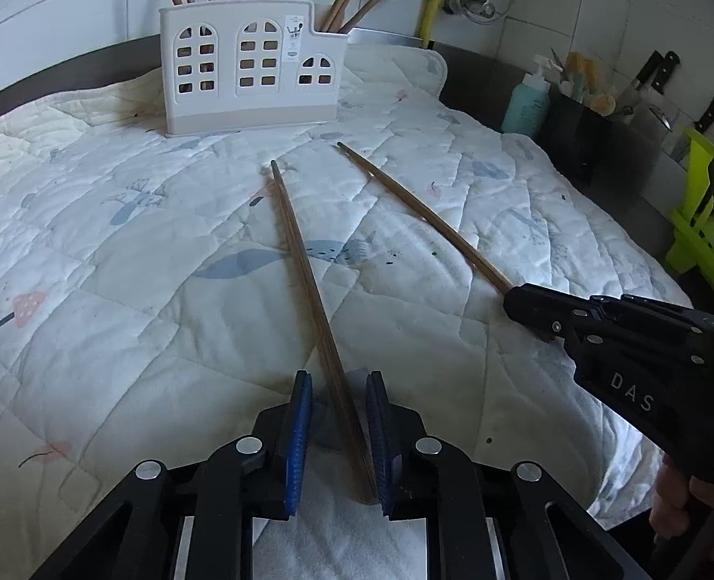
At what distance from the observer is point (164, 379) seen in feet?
0.378

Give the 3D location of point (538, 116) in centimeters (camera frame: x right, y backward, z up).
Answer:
(30.2, -43.6, 28.4)

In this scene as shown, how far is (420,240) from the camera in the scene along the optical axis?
202mm

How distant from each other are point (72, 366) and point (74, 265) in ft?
0.246

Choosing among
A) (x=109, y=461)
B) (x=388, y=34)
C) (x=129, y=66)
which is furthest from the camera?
(x=388, y=34)

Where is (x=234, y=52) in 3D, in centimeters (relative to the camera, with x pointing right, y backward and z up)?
(-11.3, -24.2, 22.7)

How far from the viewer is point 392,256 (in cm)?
18.7

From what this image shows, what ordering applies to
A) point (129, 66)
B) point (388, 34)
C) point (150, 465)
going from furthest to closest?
point (388, 34)
point (129, 66)
point (150, 465)

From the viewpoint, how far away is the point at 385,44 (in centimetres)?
41.0

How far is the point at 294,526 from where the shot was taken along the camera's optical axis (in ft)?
0.288

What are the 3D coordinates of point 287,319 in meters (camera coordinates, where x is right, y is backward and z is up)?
(-0.031, -0.146, -0.013)

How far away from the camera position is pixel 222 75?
0.255 metres

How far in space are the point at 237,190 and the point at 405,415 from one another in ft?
0.624

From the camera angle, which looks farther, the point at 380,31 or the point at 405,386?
the point at 380,31

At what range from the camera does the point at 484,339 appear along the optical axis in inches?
6.12

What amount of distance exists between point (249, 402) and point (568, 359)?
0.527ft

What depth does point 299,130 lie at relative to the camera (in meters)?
0.312

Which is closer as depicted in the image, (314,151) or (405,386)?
(405,386)

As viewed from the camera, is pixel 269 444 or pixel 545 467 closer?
pixel 269 444

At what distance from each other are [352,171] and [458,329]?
6.29 inches

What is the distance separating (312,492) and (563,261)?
0.749ft

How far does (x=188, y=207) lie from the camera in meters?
0.195

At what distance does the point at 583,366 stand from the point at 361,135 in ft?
0.983
